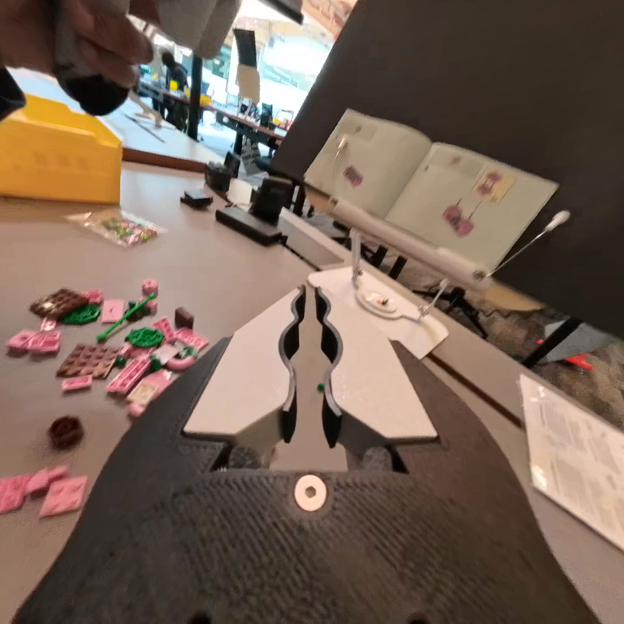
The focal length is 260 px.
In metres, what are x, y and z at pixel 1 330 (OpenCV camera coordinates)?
(-0.251, 0.015, 0.212)

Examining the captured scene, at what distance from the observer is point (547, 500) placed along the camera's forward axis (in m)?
0.246

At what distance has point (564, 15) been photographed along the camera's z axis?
25.6 centimetres

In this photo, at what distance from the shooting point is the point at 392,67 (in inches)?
12.95

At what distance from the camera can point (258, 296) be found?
36.6cm

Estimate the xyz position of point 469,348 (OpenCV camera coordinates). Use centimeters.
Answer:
(26.1, 6.1, 43.4)

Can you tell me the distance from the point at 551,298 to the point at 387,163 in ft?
0.752

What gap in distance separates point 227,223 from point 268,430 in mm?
522

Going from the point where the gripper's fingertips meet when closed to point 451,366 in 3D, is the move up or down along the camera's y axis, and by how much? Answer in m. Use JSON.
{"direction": "down", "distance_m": 0.093}

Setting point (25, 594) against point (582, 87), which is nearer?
point (25, 594)

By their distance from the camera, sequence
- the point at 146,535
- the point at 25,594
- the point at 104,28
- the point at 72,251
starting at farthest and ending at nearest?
the point at 72,251
the point at 104,28
the point at 25,594
the point at 146,535

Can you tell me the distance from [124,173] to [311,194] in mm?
480

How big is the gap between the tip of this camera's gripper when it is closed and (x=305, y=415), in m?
0.138

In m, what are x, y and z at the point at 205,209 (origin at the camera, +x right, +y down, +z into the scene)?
(-0.227, -0.217, 0.556)

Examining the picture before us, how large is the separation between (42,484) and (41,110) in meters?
0.638

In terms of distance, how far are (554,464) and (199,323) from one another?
41.3 cm

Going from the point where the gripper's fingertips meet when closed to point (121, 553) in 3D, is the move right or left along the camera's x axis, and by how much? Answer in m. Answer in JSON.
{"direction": "left", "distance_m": 0.031}

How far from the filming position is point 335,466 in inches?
8.24

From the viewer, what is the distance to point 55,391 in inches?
7.42

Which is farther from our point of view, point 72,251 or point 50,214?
point 50,214

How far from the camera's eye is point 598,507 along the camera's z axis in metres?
0.255

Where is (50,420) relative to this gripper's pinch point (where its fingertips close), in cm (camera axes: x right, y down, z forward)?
(-17.4, 8.7, 2.1)

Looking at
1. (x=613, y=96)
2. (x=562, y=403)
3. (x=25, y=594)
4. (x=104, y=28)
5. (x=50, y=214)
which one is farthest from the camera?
(x=562, y=403)

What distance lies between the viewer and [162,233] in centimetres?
42.0

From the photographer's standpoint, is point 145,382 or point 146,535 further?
point 145,382

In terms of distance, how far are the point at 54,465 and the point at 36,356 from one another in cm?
9.7

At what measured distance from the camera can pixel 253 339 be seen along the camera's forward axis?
9.4cm
